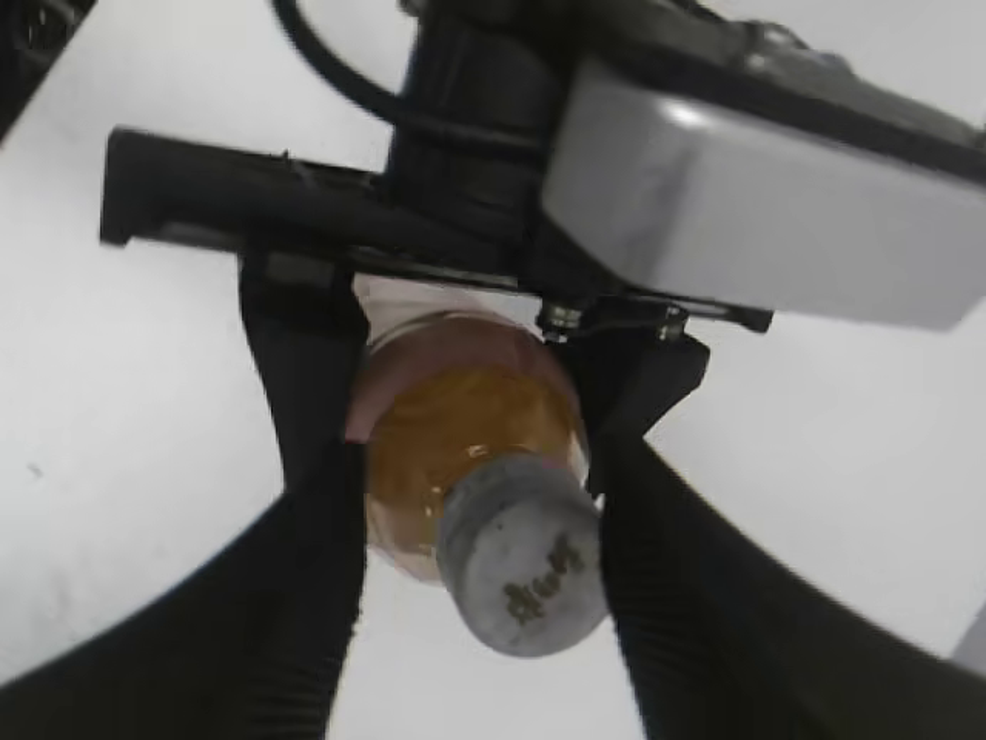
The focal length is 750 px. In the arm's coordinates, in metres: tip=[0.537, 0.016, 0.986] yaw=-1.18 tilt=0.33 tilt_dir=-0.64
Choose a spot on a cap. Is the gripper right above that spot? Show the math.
Cap: pixel (521, 574)
Spot straight below the gripper: (489, 501)
Error right in the image ≈ 0.003 m
Error up in the image ≈ -0.009 m
Image right, in the arm's axes = (cos(yaw), sin(yaw)) = (cos(-1.18), sin(-1.18)) = (0.381, -0.925)
Image up, in the arm's axes = (-sin(yaw), cos(yaw)) = (0.925, 0.381)
Move = error right * image right + error up * image up = 0.003 * (0.381, -0.925) + (-0.009) * (0.925, 0.381) = (-0.007, -0.006) m
Goal = tip + move = (0.537, 0.016) + (-0.007, -0.006) = (0.530, 0.010) m
Length of the move = sqrt((-0.007)^2 + (-0.006)^2) = 0.009 m
Lined up (within 0.02 m)? 0.009 < 0.02, so yes
